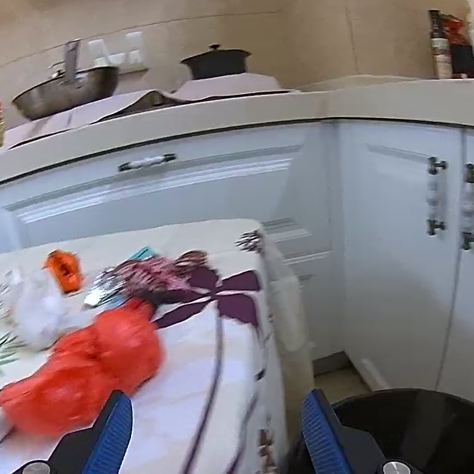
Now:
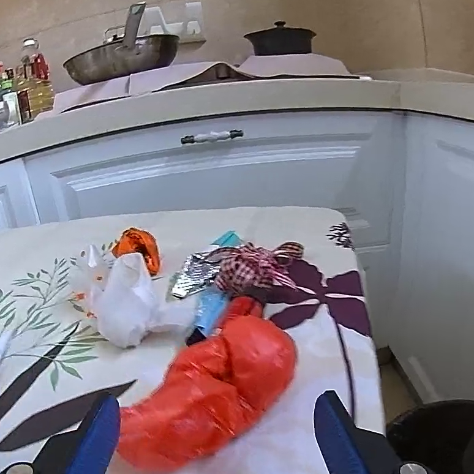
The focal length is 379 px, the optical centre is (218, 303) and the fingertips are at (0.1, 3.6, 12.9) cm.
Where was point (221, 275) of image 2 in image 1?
[126, 284]
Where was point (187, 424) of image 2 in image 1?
[55, 394]
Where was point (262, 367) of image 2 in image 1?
[119, 347]
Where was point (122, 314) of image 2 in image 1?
[33, 320]
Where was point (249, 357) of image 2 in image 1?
[110, 341]
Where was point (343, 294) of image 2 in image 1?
[234, 291]
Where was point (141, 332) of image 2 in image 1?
[50, 335]
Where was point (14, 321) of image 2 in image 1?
out of view
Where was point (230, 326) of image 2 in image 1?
[102, 318]
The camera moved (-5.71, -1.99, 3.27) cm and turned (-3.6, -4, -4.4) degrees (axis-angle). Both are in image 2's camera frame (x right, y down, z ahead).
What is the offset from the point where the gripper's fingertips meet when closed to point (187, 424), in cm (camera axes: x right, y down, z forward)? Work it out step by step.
In image 1: (55, 394)
Lens distortion: too large to triangulate
Depth by eye: about 14.2 cm
Right of the camera: about -1.2 cm
Down from the camera: about 4.7 cm
From the fingertips = (right, down, depth) - fingertips = (-1.2, 4.7, 14.2) - (0.1, 3.6, 12.9) = (-1.3, 1.1, 1.3) cm
If I closed now, would that point be between the fingertips? maybe
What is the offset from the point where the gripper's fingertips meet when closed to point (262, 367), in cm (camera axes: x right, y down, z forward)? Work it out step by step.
In image 1: (119, 347)
Lens distortion: small
Corrected for the turn = (119, 347) rotated by (3.6, 4, 4.4) degrees = (145, 316)
Parallax in x = 145 - 262 = -117 px
Pixels from centre = 145 - 218 = -73 px
Depth = (focal length * move right - pixels from centre * move ahead) / parallax = (379 * (-5.71) - (-73) * 3.27) / (-117) = (-2164.09 - (-238.71)) / (-117) = -1925.38 / (-117) = 16.5 cm
Right of the camera = (x - centre x) * depth / focal length = (262 - 218) * 16.5 / 379 = 1.9 cm
Down from the camera = (y - centre y) * depth / focal length = (367 - 303) * 16.5 / 379 = 2.8 cm
From the fingertips = (right, down, depth) - fingertips = (1.9, 2.8, 16.5) - (0.1, 3.6, 12.9) = (1.8, -0.8, 3.6) cm
If I closed now, would that point be between the fingertips? no
